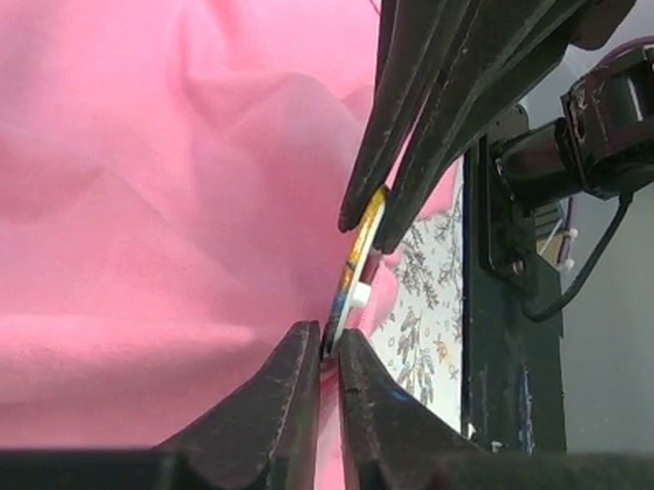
Give me the range from the camera to point (630,121). Report lengths in centimeters. Format: JSON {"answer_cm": 43.7}
What's the depth to point (635,235)? Report lengths in centimeters. Format: JSON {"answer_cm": 73.8}
Point (635,235) and point (516,170): distance? Report lengths in centimeters. Format: JSON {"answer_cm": 30.6}
What's the camera-distance offset of point (516,170) beyond point (233,15)? Report lengths in centimeters. Format: JSON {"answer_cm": 14.8}
Can you tell me whether point (412,94) or point (557,403) is closer to the camera? Format: JSON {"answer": "point (412,94)"}
What's the camera depth reading for point (288,33)? Report lengths in centimeters. Format: JSON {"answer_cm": 40.3}
